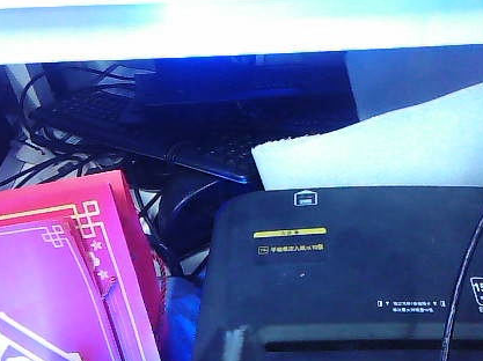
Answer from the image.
**how much left or right till im lined up with the black shredder at (x=392, y=301)
a) right 9.2cm
b) left 9.2cm**
a

**In this picture, how far from the camera is the black shredder at (x=392, y=301)?
a) 6.6cm
b) 12.3cm
c) 22.7cm
d) 41.9cm**
d

